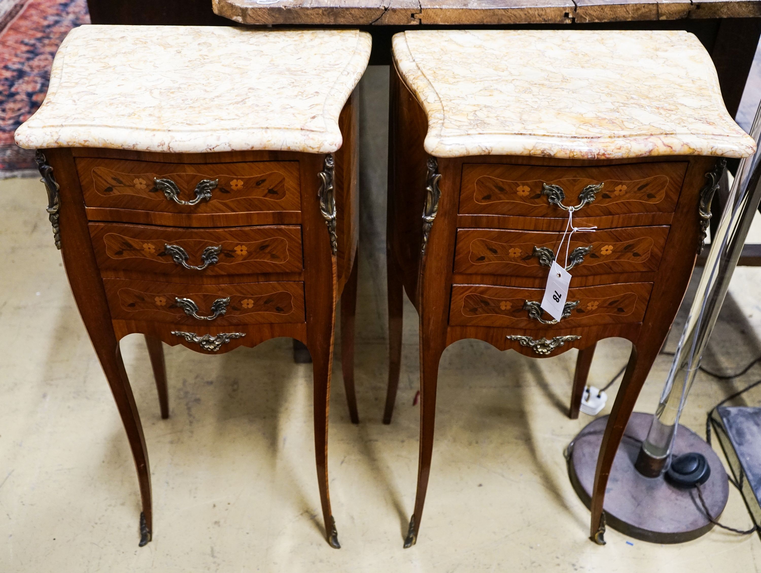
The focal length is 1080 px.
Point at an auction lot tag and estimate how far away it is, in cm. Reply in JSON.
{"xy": [556, 291], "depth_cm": 128.4}
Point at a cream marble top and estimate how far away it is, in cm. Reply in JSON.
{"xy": [569, 93], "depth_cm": 128.8}
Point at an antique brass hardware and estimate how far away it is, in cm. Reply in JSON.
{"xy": [543, 342], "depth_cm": 135.8}
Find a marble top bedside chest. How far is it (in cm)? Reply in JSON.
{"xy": [206, 197], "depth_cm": 122.0}
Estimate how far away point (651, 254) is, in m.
1.281
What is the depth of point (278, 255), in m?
1.273
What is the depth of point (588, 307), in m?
1.327
